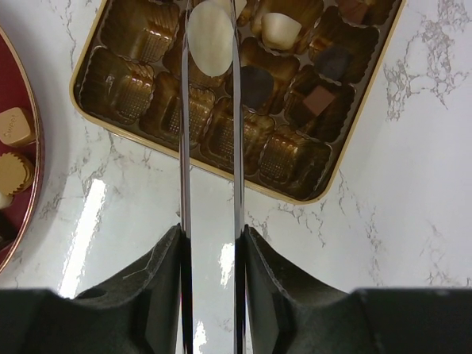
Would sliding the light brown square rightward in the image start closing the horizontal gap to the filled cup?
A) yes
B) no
A) yes
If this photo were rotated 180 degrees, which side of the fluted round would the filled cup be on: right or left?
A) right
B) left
B) left
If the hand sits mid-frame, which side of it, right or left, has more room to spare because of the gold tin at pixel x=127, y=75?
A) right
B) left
A) right
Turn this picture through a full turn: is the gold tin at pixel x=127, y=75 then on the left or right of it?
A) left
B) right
A) left
